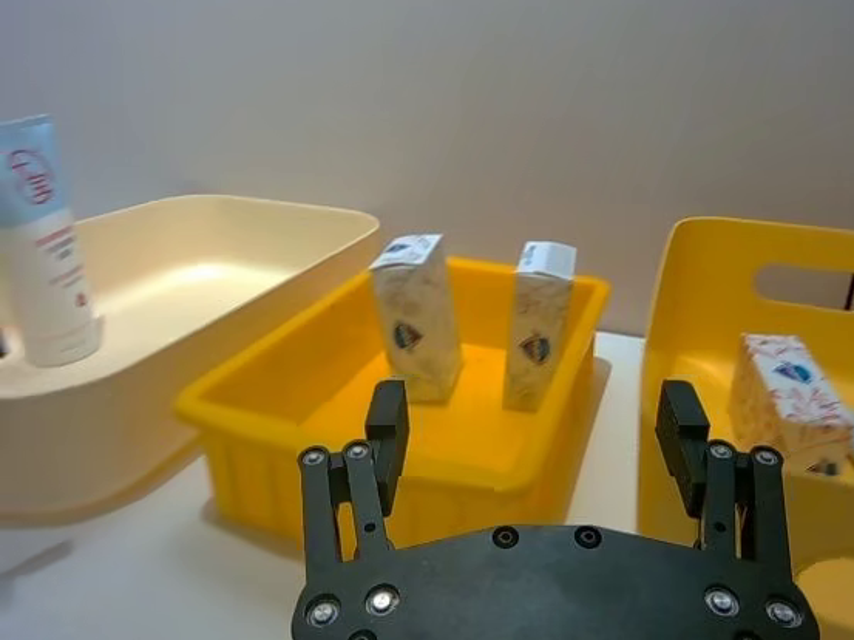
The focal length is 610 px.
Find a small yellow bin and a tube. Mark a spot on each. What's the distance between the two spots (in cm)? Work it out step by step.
Small yellow bin: at (252, 428), depth ≈ 26.9 cm
Tube: at (39, 246), depth ≈ 41.5 cm
Gap across the image ≈ 22.6 cm
Depth gap = 41.5 - 26.9 = 14.6 cm
Total distance = √(gap across the image² + depth gap²) = √(22.6² + 14.6²) = 26.9 cm
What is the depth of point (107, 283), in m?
0.55
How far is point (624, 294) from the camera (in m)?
0.52
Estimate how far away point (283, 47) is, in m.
0.54
